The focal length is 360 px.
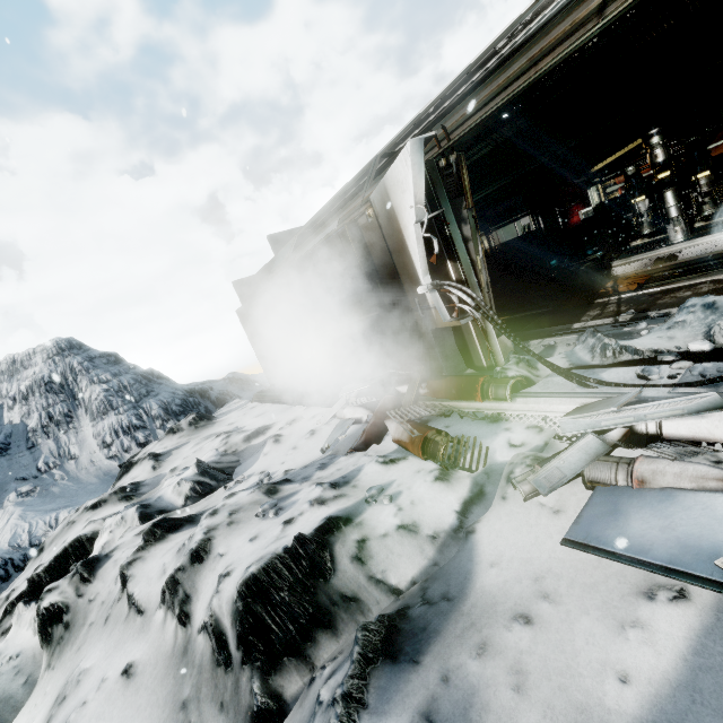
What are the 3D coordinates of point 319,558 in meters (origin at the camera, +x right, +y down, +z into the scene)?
(-0.32, 1.48, 2.71)

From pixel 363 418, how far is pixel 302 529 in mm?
2485

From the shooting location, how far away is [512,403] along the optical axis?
3727 millimetres

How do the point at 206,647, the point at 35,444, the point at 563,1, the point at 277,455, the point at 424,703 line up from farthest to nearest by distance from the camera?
the point at 35,444 > the point at 277,455 > the point at 563,1 > the point at 206,647 > the point at 424,703

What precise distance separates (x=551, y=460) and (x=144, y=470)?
8.78 metres

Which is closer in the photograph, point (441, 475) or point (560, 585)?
point (560, 585)

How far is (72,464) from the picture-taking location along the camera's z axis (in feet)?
36.2

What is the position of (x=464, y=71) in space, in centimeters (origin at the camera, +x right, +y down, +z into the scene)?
(128, -359, 448)

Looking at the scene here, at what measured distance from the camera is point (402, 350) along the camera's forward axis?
6.12 metres

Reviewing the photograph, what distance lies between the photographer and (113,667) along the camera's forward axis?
303 cm

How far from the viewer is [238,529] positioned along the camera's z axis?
3297 mm

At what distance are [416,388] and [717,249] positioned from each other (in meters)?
7.18

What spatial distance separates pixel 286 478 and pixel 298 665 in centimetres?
189

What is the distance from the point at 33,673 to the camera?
12.9 ft

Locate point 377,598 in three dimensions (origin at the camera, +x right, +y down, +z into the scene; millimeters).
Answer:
(117, 1684, 2572)

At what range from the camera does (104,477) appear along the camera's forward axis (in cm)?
1057

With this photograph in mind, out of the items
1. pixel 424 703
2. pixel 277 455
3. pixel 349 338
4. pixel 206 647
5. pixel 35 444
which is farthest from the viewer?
pixel 35 444

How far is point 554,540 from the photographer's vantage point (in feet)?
7.73

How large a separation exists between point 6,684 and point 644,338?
763 centimetres

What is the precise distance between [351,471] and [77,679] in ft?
9.79

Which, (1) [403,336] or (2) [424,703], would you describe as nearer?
(2) [424,703]

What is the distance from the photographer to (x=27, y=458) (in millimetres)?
11117

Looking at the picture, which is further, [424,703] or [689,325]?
[689,325]
